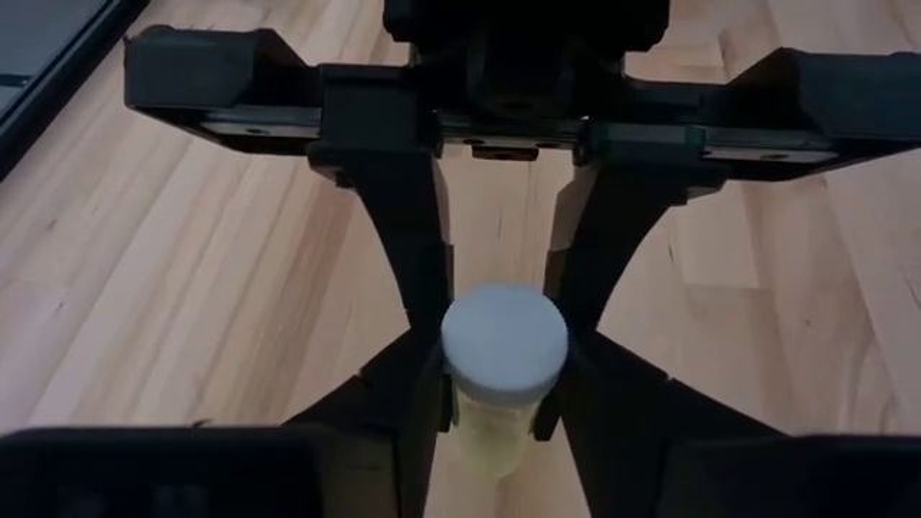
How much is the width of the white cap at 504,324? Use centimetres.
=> I'd estimate 2.5 centimetres.
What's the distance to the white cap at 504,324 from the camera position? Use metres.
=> 0.097 metres, roughly.
